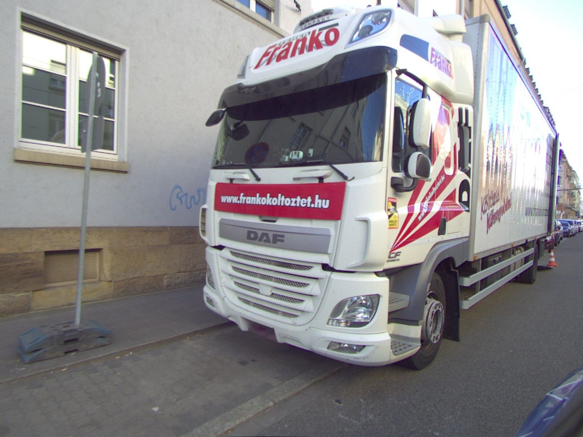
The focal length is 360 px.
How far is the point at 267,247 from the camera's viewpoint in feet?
11.7

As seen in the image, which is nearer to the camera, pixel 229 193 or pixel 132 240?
pixel 229 193

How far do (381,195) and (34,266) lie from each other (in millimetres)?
4566

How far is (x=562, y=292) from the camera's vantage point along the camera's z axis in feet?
26.2

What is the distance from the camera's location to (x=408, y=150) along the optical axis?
3.90m

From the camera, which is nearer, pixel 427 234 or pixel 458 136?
pixel 427 234

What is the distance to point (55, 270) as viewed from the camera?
5047mm

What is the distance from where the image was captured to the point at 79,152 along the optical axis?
5.30 meters

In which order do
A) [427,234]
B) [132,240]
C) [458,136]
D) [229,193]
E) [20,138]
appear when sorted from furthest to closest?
1. [132,240]
2. [20,138]
3. [458,136]
4. [229,193]
5. [427,234]

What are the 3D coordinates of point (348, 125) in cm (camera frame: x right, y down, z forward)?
(48, -77, 314)

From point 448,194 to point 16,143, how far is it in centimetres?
541

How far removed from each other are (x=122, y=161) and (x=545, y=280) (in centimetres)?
1008

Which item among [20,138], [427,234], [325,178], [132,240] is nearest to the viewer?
[325,178]

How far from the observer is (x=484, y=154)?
4.67m

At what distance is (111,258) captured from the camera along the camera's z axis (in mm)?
5476

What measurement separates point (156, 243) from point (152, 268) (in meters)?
0.42

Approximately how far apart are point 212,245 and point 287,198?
4.09ft

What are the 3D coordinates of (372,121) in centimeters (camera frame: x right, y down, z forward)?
(66, -77, 303)

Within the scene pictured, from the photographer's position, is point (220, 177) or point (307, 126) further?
point (220, 177)

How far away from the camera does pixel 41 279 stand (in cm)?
471

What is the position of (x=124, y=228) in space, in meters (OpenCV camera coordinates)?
(-2.68, 0.16, 5.62)

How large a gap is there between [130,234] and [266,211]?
127 inches

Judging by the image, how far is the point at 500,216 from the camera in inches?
221
